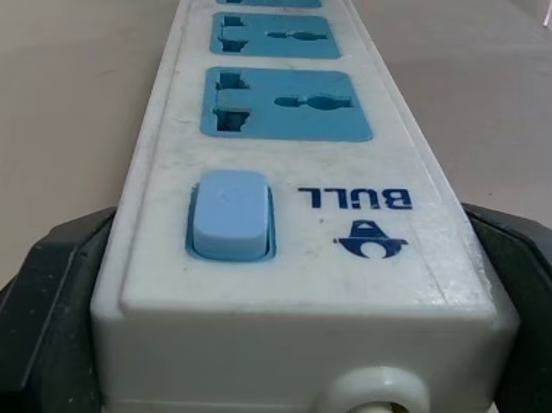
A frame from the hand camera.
Input: Robot gripper fingers open to 2.7cm: is the rounded blue switch narrow enough to fit between them? Return JSON.
Output: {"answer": true}
Input: Express, in the camera's frame, the shift needed to bring the rounded blue switch @ 230,221 to the location of the power strip @ 297,277: left/right, up/down, forward/back. Use centimetres. Positive means right and down and forward. Return JSON.
Output: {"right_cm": 0.9, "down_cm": 0.7, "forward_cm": -0.4}
